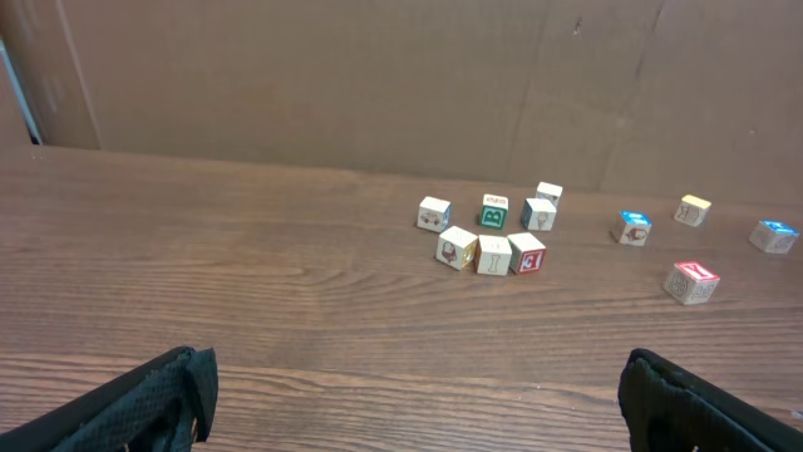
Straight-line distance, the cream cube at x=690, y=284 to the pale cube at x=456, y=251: 22.8 cm.
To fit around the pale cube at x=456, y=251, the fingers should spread 3.8 cm.
